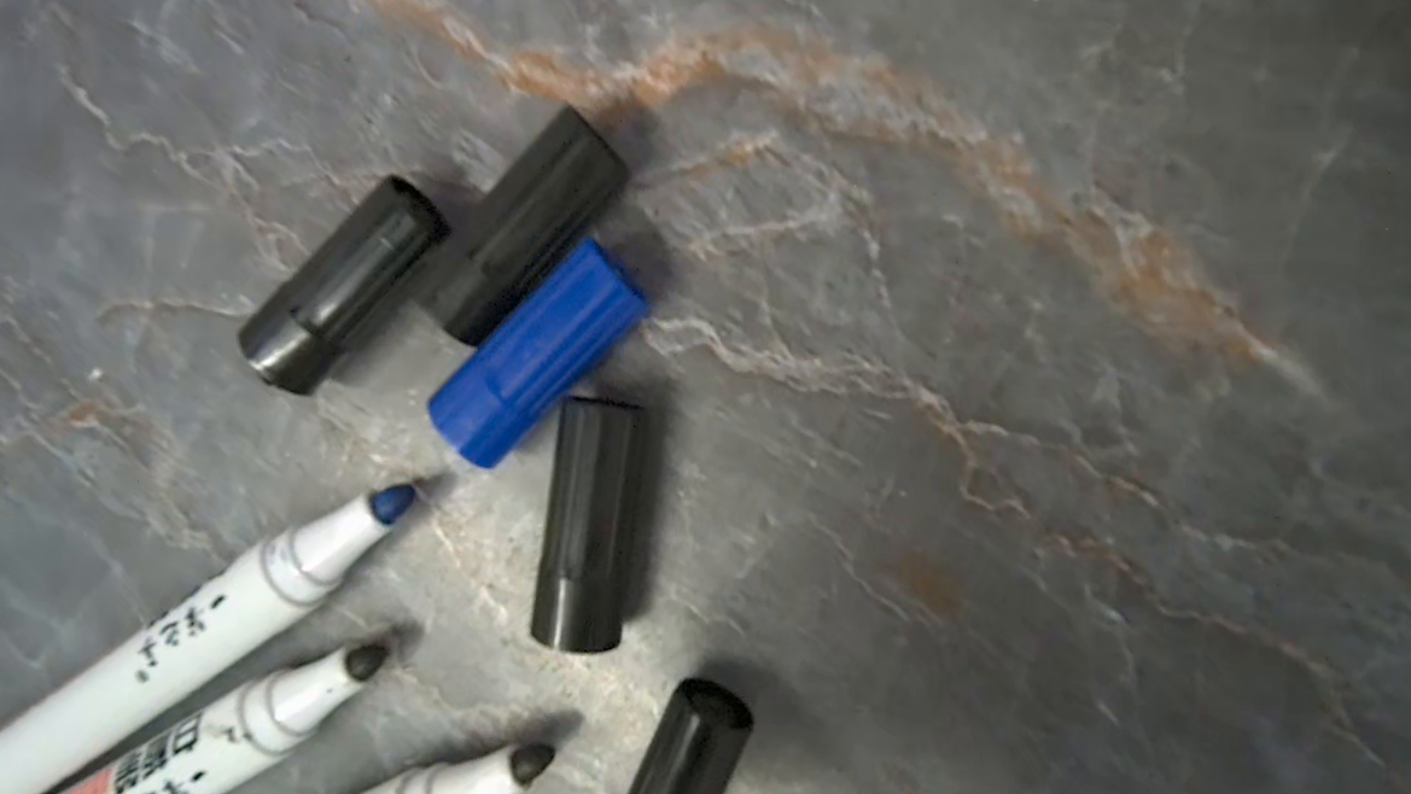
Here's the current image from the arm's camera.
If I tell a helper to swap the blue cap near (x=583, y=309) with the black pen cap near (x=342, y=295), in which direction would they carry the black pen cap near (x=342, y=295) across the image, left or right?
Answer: Right
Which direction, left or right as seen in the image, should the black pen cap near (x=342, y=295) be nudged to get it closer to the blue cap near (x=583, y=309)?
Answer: Right
